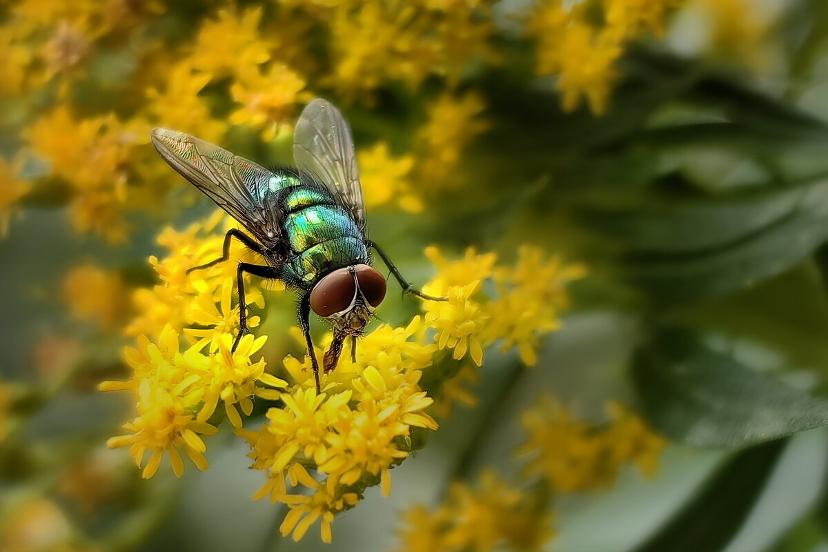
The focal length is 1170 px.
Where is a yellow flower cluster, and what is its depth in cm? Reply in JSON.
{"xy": [349, 395], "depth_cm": 4.5}
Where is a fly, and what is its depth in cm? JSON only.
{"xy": [295, 223], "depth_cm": 5.2}
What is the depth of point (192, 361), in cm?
4.5
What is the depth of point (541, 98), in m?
0.060
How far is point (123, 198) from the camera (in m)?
0.056
